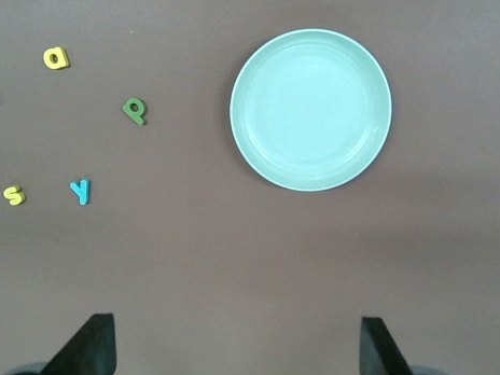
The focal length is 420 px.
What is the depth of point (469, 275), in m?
0.594
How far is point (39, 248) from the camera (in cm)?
58.0
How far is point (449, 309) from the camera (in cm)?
60.7
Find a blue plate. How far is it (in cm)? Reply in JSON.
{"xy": [310, 101], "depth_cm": 52.8}
